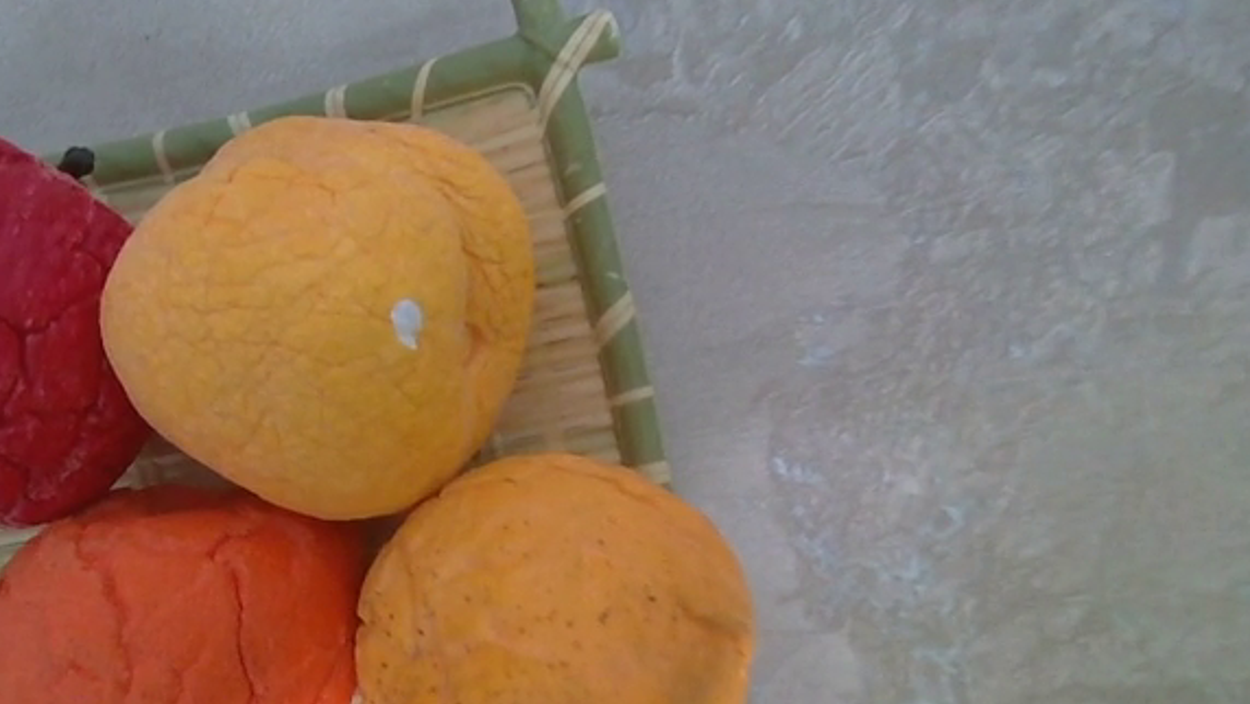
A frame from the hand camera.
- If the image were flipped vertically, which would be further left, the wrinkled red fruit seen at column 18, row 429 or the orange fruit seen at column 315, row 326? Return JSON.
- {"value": "the wrinkled red fruit"}
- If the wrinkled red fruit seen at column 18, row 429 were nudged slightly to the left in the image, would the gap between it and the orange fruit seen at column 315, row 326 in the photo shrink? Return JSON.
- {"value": "no"}
